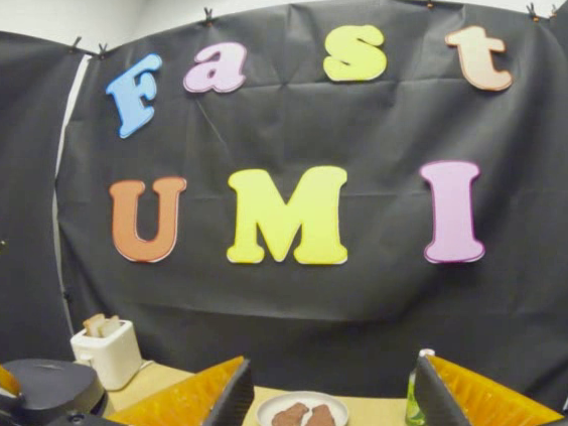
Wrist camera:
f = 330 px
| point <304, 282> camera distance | 0.85 meters. |
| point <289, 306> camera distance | 0.85 meters. |
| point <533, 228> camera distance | 0.68 meters. |
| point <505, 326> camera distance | 0.66 meters. |
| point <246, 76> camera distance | 0.97 meters. |
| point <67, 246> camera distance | 0.93 meters. |
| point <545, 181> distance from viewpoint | 0.69 meters. |
